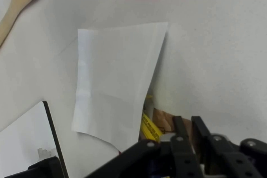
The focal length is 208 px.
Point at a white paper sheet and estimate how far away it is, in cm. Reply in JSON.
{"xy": [114, 76], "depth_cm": 22.2}
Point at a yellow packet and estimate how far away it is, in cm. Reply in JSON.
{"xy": [151, 128], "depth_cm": 18.1}
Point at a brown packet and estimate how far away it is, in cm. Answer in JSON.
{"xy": [162, 121], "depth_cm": 18.2}
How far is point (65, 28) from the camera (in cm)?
26.8
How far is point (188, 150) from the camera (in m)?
0.110
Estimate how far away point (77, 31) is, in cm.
25.7
